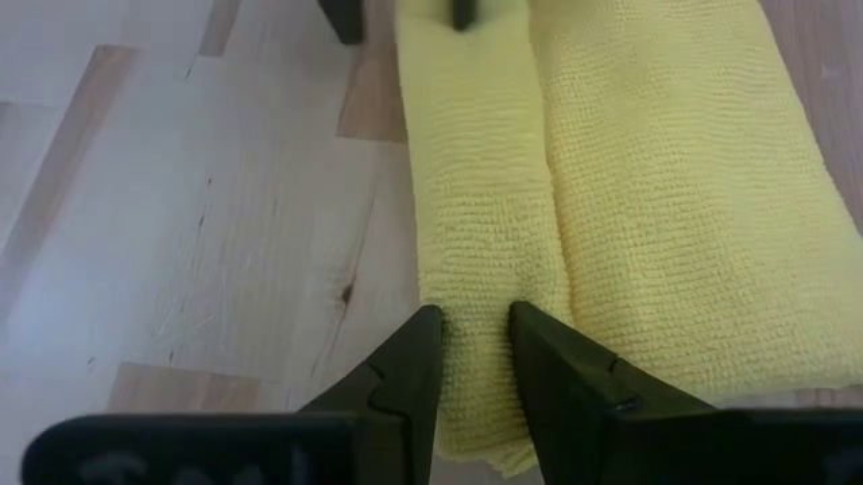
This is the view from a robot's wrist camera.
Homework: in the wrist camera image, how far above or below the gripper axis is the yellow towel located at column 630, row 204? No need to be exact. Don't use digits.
one inch up
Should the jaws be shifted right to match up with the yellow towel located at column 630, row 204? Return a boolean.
true
